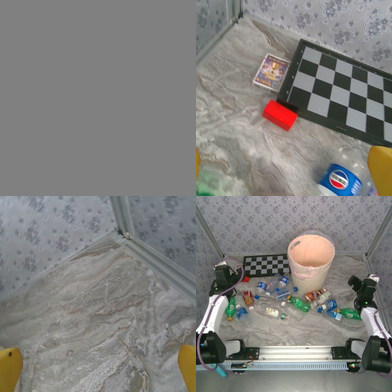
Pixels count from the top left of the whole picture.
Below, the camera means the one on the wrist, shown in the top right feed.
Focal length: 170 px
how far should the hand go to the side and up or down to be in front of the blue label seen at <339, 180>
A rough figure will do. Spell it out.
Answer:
right three inches / down six inches
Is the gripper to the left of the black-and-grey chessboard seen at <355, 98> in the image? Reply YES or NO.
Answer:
YES
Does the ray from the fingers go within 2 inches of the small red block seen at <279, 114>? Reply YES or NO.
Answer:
NO
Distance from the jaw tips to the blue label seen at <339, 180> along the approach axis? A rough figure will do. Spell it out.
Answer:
four inches
